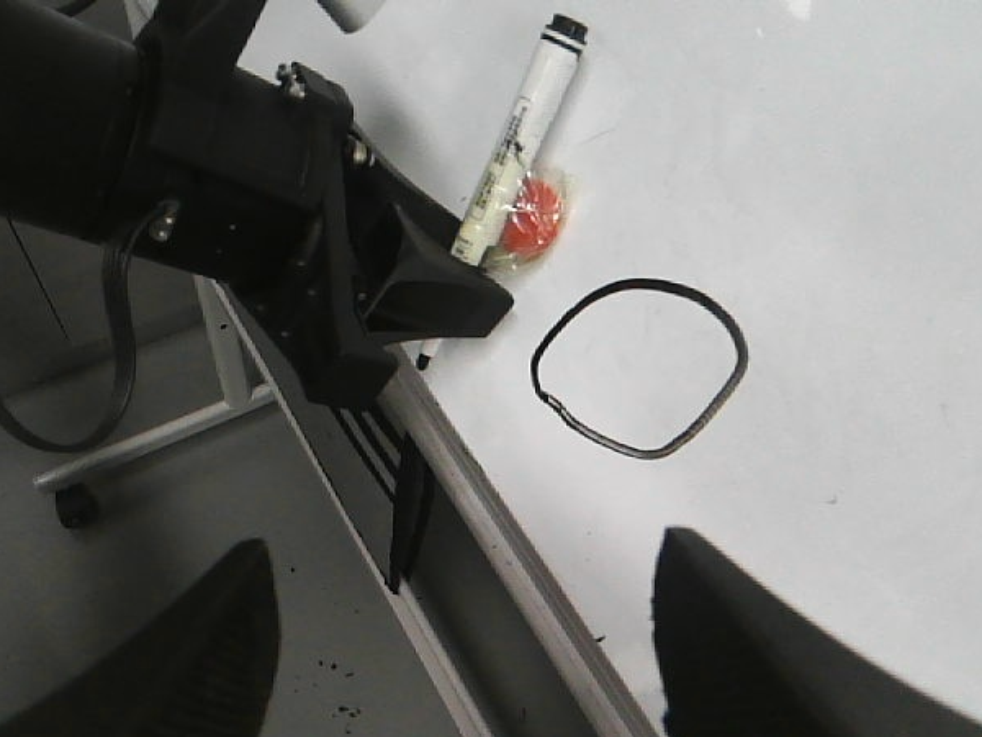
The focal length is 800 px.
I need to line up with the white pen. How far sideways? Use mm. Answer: right by 31
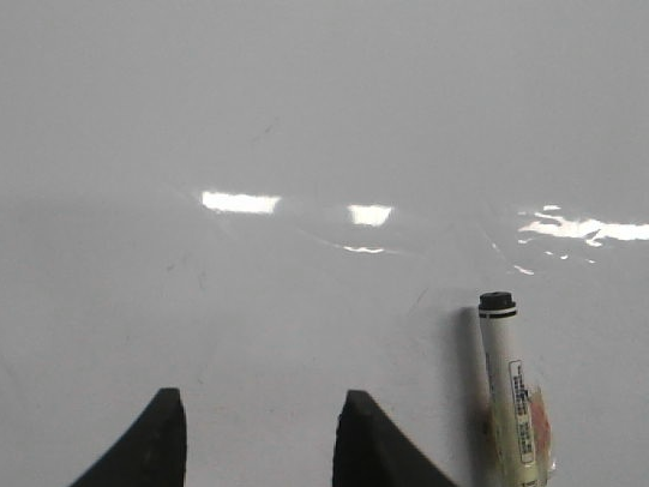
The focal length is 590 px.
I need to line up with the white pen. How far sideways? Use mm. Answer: right by 106
